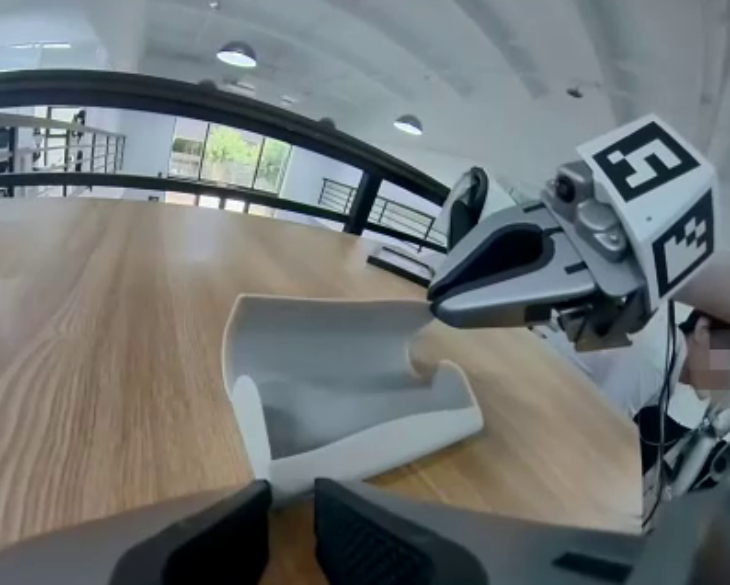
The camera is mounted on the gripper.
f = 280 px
| estimated depth of pixel (317, 252) | 479 millimeters |
| estimated depth of pixel (160, 230) | 315 millimeters |
| estimated depth of pixel (223, 194) | 662 millimeters |
| estimated depth of pixel (414, 205) | 5831 millimeters |
| estimated depth of pixel (287, 554) | 74 millimeters |
| estimated depth of pixel (162, 354) | 135 millimeters |
